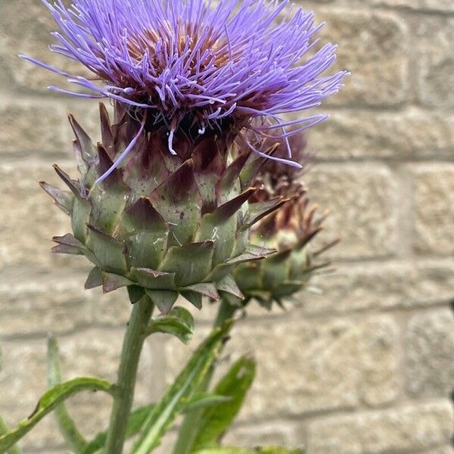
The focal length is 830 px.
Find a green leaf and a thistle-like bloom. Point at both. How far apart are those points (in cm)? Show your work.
Green leaf: at (61, 408), depth ≈ 42.9 cm
Thistle-like bloom: at (283, 234), depth ≈ 46.8 cm
Difference in the image plane ≈ 14.7 cm
Depth difference = 46.8 - 42.9 = 3.9 cm
Distance = √(difference in the image plane² + depth difference²) = √(14.7² + 3.9²) = 15.2 cm
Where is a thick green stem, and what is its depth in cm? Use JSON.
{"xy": [128, 374], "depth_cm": 38.3}
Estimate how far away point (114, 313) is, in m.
0.674
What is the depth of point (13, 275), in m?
0.646
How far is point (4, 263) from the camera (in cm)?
63.9
